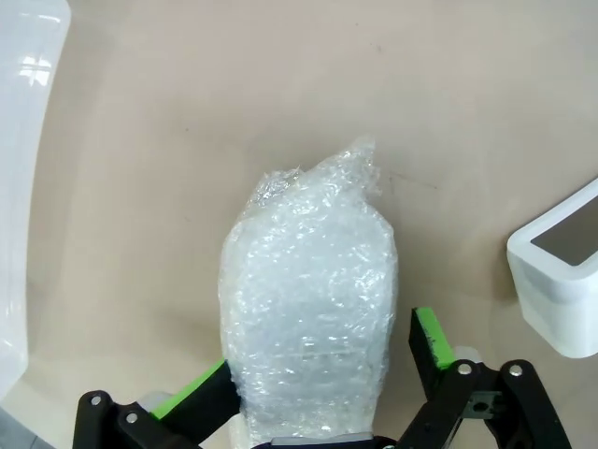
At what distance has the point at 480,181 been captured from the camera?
0.523ft

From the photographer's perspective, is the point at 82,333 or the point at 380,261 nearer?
the point at 380,261

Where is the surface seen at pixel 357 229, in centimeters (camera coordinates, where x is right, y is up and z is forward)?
(1.9, 0.0, 10.8)

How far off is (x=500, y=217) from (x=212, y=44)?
17.9 centimetres

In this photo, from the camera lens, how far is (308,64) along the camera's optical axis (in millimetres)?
153

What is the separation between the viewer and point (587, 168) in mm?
152

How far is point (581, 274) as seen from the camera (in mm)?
101

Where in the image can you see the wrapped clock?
(313, 253)

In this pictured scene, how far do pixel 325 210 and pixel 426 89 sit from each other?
0.310 feet

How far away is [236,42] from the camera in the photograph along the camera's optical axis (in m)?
0.153

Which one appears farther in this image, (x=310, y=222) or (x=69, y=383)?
(x=69, y=383)

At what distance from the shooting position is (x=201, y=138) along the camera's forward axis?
0.539 ft

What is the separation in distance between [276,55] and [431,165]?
95 millimetres

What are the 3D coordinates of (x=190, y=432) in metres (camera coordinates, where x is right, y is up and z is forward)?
(-0.035, -0.066, 0.092)

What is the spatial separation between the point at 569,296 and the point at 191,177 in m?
0.187

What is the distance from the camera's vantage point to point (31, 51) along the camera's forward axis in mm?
155

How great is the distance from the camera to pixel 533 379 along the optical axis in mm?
79

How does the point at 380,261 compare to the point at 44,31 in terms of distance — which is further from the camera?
the point at 44,31
